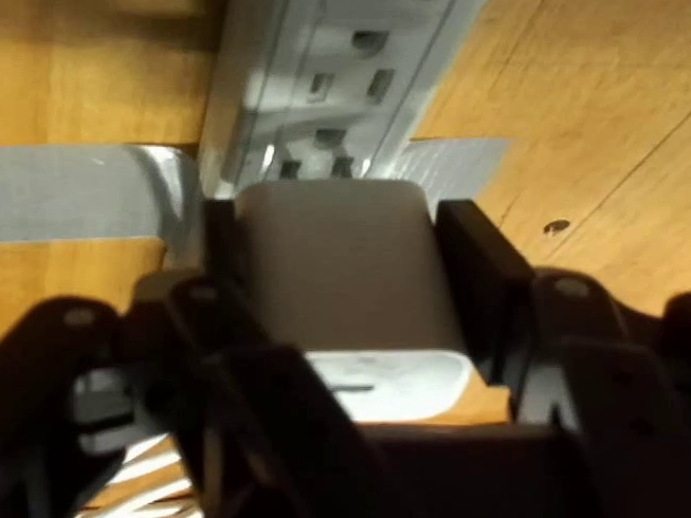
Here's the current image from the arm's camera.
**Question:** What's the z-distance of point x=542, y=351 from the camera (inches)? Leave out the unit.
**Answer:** 4.5

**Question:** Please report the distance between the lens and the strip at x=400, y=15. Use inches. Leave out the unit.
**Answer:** 5.8

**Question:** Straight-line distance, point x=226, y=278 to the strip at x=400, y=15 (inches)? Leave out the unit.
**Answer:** 2.4

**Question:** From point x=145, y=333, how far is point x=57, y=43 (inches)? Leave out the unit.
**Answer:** 3.4

